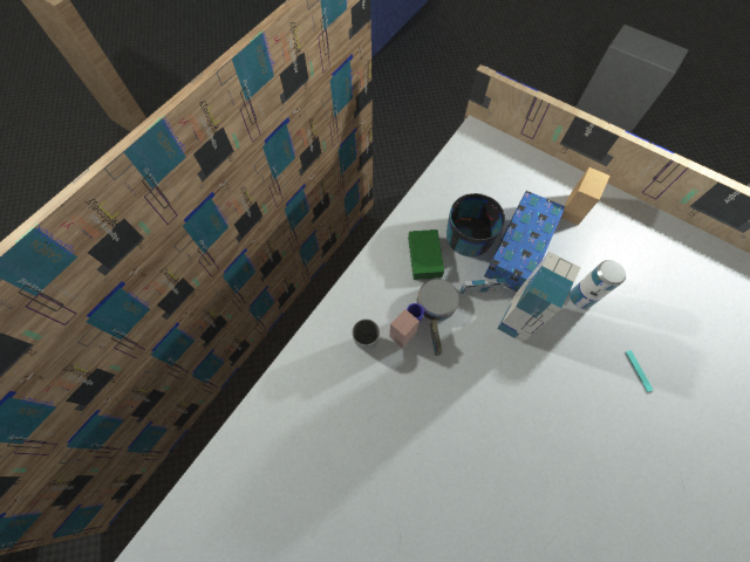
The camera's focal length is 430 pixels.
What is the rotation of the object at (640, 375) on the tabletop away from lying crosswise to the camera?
73 deg.
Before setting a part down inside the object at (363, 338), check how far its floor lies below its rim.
3 in.
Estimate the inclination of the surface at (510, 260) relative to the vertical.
90 deg.
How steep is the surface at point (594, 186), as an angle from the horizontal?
0 deg.
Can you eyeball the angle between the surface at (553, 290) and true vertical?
90 deg.
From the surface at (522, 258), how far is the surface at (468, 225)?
6 in.
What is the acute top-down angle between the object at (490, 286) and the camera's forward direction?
85 deg.
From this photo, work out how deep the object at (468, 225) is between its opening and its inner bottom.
3 in.
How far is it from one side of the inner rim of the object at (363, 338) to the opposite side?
2 in.
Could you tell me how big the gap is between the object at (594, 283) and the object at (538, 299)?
3 in.
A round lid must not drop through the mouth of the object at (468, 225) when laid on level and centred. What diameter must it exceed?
4 in.
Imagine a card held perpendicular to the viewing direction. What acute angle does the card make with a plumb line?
66 deg.
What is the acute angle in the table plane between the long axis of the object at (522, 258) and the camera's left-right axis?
62 deg.
